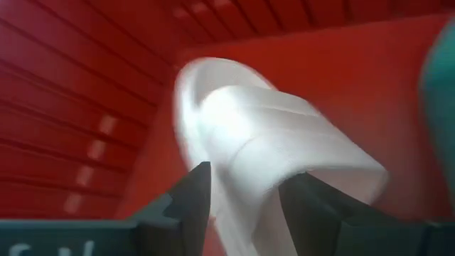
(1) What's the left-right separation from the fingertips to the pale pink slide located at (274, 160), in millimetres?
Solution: Right by 10mm.
